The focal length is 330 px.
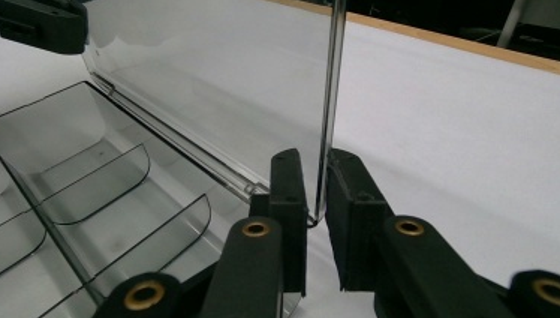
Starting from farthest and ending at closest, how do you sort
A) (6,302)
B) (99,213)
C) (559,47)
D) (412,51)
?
1. (559,47)
2. (412,51)
3. (99,213)
4. (6,302)

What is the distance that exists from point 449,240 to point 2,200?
0.249m

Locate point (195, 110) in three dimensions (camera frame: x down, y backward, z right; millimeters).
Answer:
(-22, -149, -39)

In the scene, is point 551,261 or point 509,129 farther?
point 509,129

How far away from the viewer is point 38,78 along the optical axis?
29.9cm

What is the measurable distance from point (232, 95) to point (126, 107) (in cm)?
9.7

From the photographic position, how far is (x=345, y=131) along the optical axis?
22.3cm

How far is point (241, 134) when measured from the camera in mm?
123

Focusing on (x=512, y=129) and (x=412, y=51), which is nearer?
(x=512, y=129)

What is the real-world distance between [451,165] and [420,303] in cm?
16.4

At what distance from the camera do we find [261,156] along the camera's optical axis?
0.117 m

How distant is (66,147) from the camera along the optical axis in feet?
0.692

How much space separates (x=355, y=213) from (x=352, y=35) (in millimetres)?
296

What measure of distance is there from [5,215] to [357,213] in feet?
0.674

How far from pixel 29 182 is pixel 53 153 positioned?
21 mm

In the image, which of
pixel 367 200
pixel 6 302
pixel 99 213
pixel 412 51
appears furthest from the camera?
pixel 412 51

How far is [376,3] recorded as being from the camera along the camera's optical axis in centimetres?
169.9

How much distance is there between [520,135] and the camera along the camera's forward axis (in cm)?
21.1

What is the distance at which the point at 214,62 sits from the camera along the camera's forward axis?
11.2 cm

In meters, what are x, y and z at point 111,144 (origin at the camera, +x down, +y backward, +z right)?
(-0.010, -0.224, -0.116)

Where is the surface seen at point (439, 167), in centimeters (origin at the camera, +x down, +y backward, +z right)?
(0.5, -19.5, 9.6)

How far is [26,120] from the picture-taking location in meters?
0.186

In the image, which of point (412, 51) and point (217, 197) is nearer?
point (217, 197)
